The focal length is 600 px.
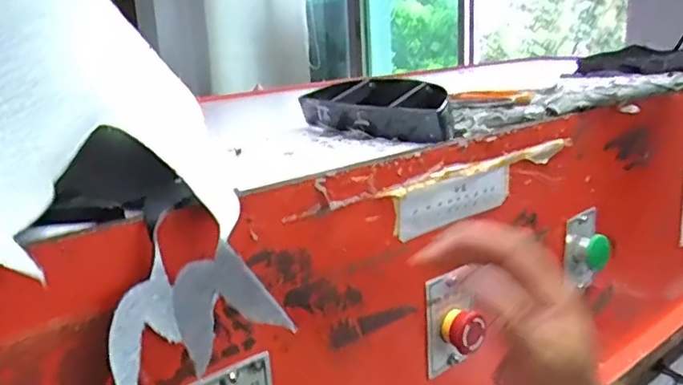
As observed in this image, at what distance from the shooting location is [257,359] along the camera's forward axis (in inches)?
15.62

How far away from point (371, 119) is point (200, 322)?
0.934ft

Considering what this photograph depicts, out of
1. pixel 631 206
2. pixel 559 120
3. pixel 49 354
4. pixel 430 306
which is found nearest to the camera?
pixel 49 354

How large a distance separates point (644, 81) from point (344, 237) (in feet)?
1.36

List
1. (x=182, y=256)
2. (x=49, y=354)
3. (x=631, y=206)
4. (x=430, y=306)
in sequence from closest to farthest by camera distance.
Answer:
(x=49, y=354) → (x=182, y=256) → (x=430, y=306) → (x=631, y=206)

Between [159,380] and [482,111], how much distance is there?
13.71 inches

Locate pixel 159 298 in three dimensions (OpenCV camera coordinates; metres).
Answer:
(-0.101, 0.059, 0.336)

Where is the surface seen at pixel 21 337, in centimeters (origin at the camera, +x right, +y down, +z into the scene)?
(-15.8, 7.1, 29.9)

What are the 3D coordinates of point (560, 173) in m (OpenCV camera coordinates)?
(0.216, -0.019, 0.594)

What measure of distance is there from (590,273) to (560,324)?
332 millimetres

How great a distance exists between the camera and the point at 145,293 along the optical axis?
0.33m

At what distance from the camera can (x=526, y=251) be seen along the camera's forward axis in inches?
14.14

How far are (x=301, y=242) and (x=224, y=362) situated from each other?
89 millimetres

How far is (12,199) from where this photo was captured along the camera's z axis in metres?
0.32

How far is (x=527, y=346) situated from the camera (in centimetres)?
32.9

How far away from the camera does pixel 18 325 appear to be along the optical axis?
11.65 inches

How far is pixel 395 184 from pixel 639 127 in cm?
34.7

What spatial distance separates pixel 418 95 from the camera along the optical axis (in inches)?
21.24

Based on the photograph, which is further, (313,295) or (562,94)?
(562,94)

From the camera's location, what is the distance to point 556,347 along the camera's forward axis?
334mm

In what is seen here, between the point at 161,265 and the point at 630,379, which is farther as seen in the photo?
the point at 630,379

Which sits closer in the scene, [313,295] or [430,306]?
[313,295]

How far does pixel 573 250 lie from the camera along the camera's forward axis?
2.125ft
